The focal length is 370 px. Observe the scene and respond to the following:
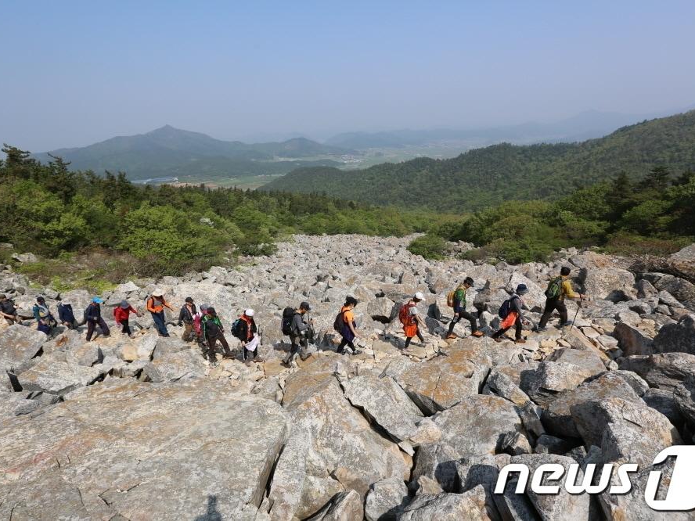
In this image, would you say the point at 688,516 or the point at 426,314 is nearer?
the point at 688,516

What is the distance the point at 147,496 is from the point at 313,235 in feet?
142

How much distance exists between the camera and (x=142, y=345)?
318 inches

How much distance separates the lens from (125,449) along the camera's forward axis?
454cm

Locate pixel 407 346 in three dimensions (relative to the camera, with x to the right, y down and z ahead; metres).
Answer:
(1.42, 2.07, 8.80)

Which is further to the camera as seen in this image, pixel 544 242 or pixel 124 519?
pixel 544 242

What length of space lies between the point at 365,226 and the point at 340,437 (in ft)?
161

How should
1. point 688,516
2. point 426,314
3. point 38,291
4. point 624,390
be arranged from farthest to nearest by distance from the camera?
point 38,291
point 426,314
point 624,390
point 688,516

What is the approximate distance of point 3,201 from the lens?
20223 mm

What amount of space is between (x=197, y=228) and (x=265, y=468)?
72.4 ft

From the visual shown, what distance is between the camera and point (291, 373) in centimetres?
748

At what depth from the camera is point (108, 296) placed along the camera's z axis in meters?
12.9

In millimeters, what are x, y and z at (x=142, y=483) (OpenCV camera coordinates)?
(-2337, 2541, 4068)

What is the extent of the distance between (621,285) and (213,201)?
43071 millimetres

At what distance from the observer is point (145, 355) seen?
795cm

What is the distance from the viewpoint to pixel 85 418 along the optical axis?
201 inches

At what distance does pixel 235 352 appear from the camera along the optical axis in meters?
8.68

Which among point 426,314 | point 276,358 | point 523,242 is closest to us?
point 276,358

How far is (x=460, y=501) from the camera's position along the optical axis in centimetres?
382

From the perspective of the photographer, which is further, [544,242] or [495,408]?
[544,242]

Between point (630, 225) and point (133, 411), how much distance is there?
30.9m

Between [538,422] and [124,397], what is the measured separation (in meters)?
6.31

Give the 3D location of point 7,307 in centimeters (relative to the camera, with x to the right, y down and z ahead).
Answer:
(-927, 127, 956)
